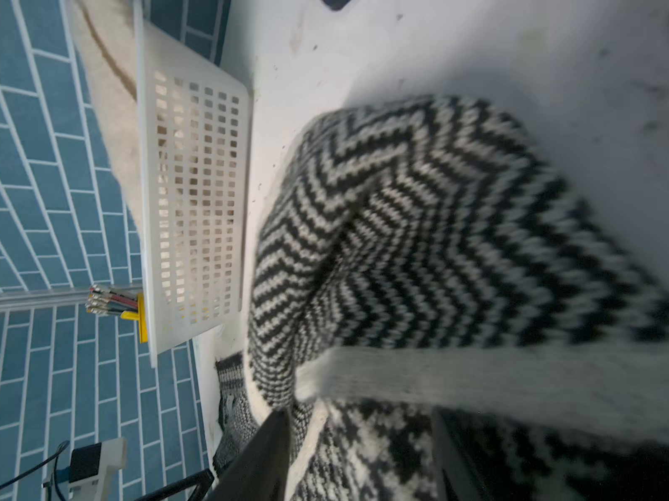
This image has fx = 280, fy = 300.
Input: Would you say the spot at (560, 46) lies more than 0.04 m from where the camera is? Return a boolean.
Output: True
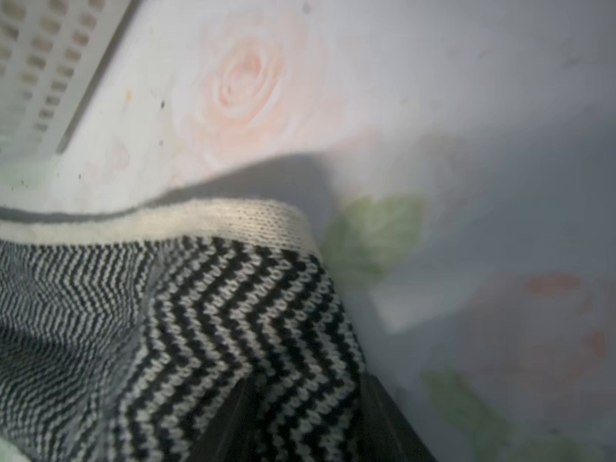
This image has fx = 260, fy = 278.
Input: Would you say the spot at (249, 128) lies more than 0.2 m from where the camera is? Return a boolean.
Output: False
